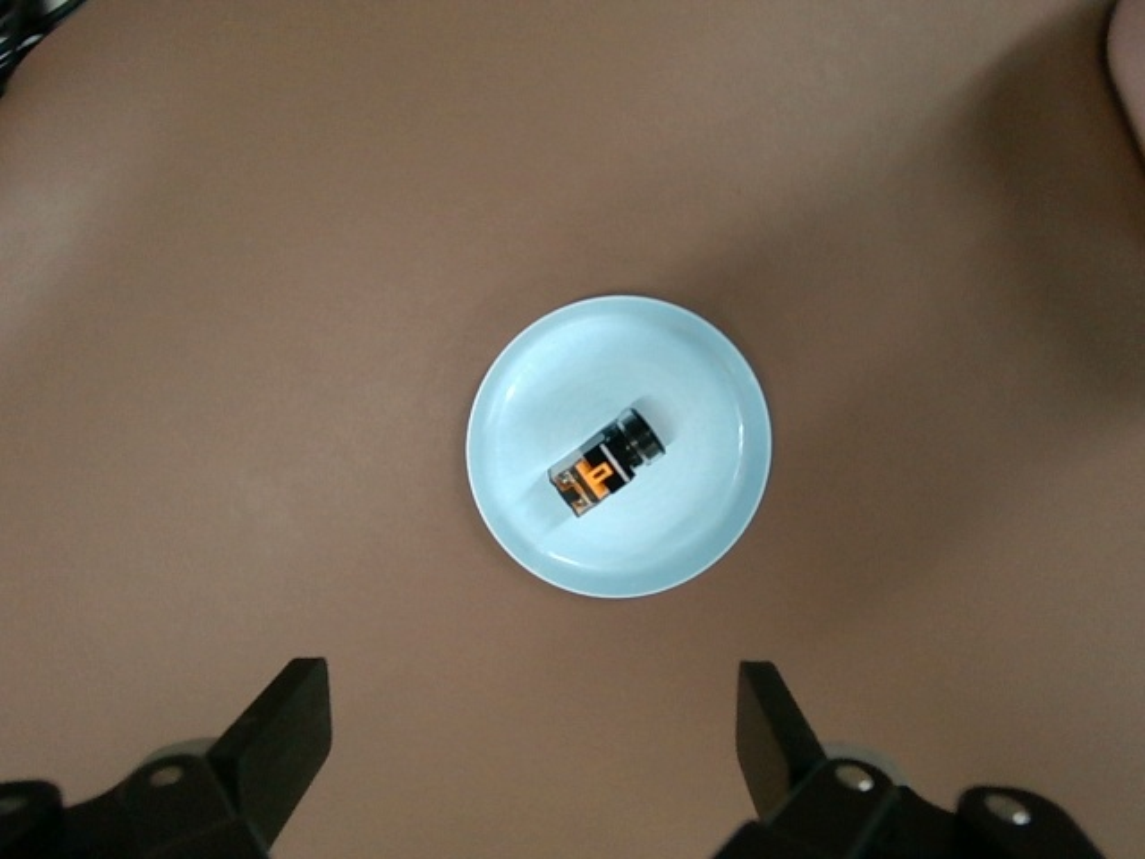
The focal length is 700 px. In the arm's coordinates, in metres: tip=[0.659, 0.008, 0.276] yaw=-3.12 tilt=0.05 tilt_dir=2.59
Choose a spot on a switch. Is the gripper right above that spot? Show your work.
Switch: pixel (607, 469)
Going straight down, the gripper lands at: (544, 487)
Gap right in the image ≈ 0.037 m
Gap up in the image ≈ 0.014 m
Image right, in the arm's axes = (cos(yaw), sin(yaw)) = (cos(-3.12), sin(-3.12)) = (-1.000, -0.022)
Image up, in the arm's axes = (-sin(yaw), cos(yaw)) = (0.022, -1.000)
Move = gap right · image right + gap up · image up = 0.037 · (-1.000, -0.022) + 0.014 · (0.022, -1.000) = (-0.037, -0.015) m
New position = tip + move = (0.659, 0.008) + (-0.037, -0.015) = (0.622, -0.007) m
Length of the move = √((-0.037)² + (-0.015)²) = 0.040 m
Lined up (within 0.02 m)? 0.040 ≥ 0.02, so no
